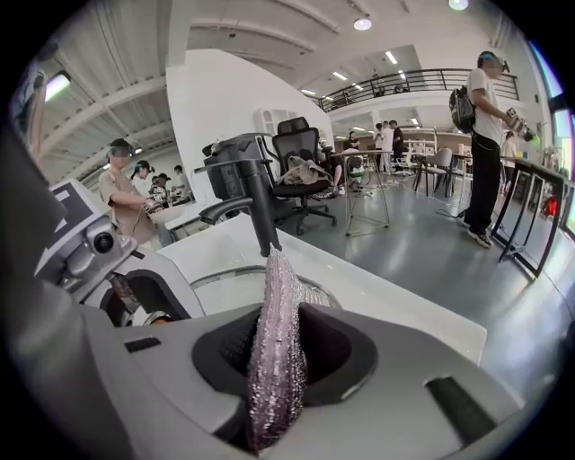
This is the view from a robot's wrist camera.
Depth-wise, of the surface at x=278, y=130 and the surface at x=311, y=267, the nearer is the surface at x=311, y=267.
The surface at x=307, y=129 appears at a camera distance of 49 inches.
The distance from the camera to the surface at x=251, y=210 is 9 inches.
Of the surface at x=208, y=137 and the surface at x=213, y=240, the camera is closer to the surface at x=213, y=240.
